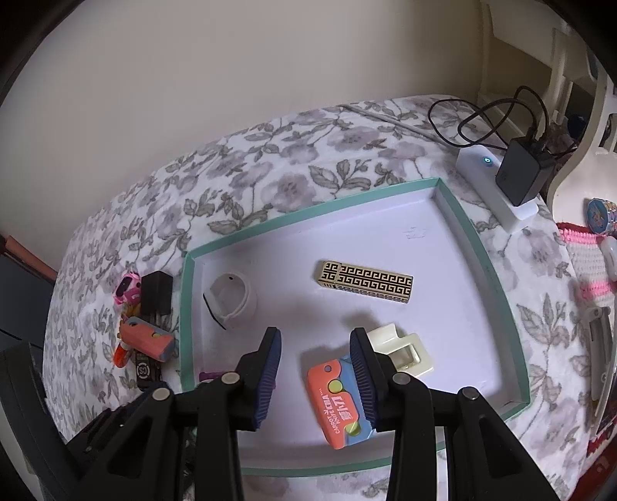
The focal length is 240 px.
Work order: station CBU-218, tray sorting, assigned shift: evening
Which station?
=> CBU-218
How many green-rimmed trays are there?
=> There is one green-rimmed tray.
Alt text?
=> A robot gripper reaches over a rimmed tray of small objects on a floral tablecloth.
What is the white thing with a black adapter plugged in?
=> It is a power strip.
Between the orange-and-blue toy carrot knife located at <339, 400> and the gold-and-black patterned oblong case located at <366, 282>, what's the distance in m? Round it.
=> 0.10 metres
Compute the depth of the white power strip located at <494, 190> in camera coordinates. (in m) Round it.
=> 0.19 metres
